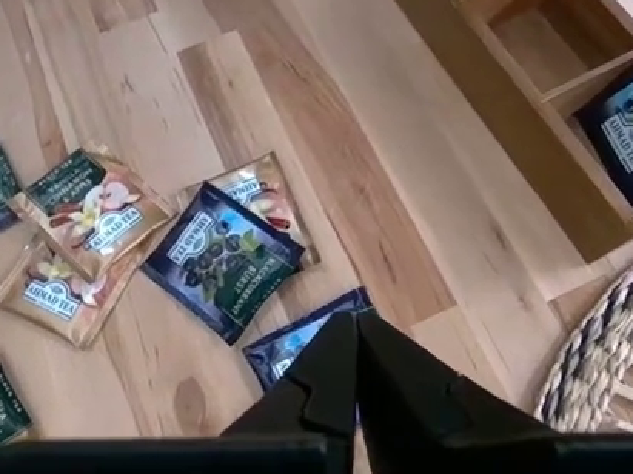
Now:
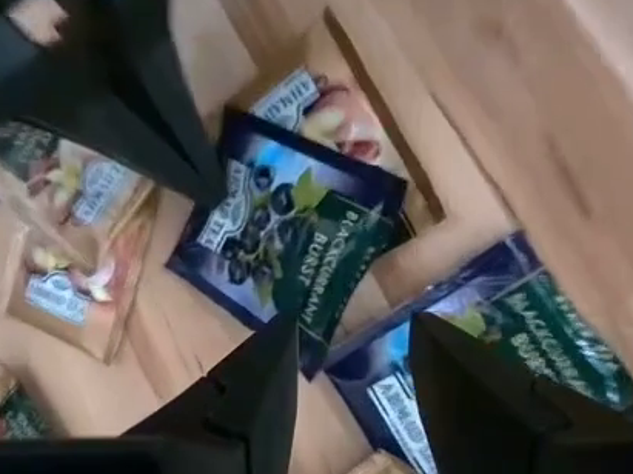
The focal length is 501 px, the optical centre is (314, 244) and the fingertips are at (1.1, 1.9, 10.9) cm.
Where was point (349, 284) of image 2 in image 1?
[263, 295]
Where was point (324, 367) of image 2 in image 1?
[241, 343]
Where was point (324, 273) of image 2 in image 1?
[250, 288]
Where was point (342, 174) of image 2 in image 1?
[269, 235]
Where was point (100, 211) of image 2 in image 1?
[108, 243]
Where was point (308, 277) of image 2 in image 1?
[240, 289]
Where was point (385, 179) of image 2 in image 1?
[292, 243]
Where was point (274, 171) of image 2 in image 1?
[230, 226]
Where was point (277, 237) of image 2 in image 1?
[225, 263]
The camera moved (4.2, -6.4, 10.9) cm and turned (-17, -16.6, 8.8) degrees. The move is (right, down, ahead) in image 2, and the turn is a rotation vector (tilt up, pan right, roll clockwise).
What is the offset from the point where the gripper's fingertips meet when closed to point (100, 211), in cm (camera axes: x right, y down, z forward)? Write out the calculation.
Match in image 1: (108, 243)
Lens distortion: small
With the camera's turn undone = (108, 243) rotated by (17, 16.6, -8.8) degrees = (250, 115)
Disparity in x = 250 - 100 = 150 px
Pixels from centre = 250 - 314 = -64 px
Depth = (focal length * move right - pixels from centre * move ahead) / disparity = (501 * 4.2 - (-64) * 10.9) / 150 = (2104.2 - (-697.6)) / 150 = 2801.8 / 150 = 18.7 cm
Right of the camera = (x - centre x) * depth / focal length = (100 - 314) * 18.7 / 501 = -8.0 cm
Down from the camera = (y - centre y) * depth / focal length = (211 - 244) * 18.7 / 501 = -1.2 cm
Offset = (right, down, depth) - fingertips = (-8.0, -1.2, 18.7) - (1.1, 1.9, 10.9) = (-9.1, -3.1, 7.8) cm
Between the fingers? no
